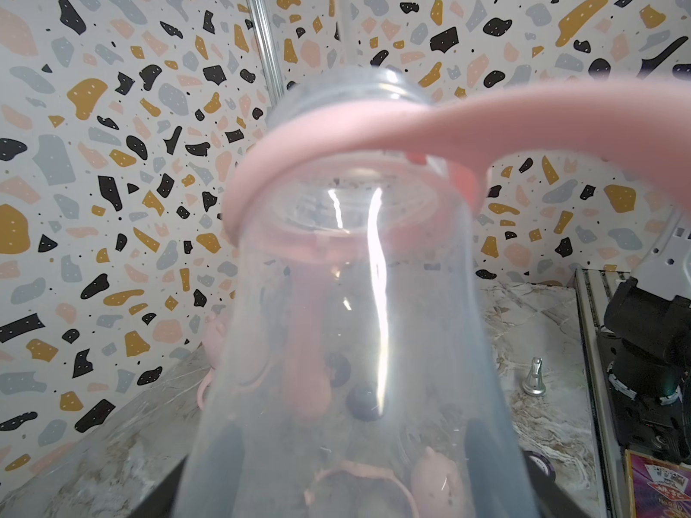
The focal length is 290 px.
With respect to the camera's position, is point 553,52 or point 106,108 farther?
point 553,52

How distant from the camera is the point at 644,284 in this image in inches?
13.16

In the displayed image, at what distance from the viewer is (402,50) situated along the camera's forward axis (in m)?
0.673

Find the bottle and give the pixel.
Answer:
[353,314]

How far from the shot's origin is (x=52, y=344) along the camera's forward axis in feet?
1.546

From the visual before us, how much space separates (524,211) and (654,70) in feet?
0.949

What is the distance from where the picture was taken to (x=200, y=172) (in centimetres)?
66.4

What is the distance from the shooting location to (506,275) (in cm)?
73.9

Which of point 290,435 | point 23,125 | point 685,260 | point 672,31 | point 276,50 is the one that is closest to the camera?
point 290,435

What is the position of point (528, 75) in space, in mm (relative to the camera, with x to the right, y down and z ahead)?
(367, -343, 589)

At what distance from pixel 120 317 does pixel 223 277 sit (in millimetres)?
231

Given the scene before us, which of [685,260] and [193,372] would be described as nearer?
[685,260]

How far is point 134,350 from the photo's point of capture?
57.4cm

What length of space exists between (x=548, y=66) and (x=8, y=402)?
1.071m

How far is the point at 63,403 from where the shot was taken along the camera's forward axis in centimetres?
48.5

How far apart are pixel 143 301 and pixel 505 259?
82.8cm

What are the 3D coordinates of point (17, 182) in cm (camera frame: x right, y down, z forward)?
(-48.1, -10.5, 42.9)

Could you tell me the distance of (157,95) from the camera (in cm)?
58.0
